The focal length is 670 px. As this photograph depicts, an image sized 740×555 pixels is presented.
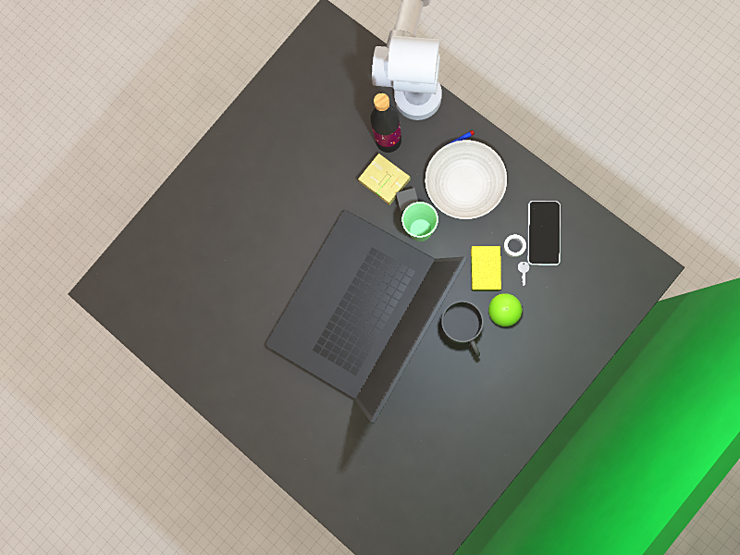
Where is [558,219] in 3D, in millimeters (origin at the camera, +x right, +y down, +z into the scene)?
(413, -127, 1472)

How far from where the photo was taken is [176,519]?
2066 mm

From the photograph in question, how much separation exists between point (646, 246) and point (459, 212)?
410 millimetres

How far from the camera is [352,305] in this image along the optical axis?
148.2 cm

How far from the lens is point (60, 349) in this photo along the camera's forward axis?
85.44 inches

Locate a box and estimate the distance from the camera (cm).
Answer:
[384, 178], 150.0 cm

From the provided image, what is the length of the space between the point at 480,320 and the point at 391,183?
0.36m

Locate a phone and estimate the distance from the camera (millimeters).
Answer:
[544, 233], 1471 millimeters

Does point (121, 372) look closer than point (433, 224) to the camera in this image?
No

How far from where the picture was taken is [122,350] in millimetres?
2152

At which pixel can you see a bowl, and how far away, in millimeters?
(465, 179), 1506 millimeters

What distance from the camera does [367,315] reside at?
1477mm

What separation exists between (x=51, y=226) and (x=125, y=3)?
2.649ft

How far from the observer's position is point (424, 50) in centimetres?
123.9

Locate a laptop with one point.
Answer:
(363, 311)

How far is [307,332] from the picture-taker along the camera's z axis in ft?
4.87

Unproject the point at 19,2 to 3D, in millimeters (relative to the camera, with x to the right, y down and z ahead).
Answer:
(-1224, -962, 2349)

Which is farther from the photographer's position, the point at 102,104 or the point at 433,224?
the point at 102,104

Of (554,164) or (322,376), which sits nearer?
(322,376)

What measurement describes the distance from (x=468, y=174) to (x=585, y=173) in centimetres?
74.7

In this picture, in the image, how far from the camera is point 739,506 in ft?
6.33
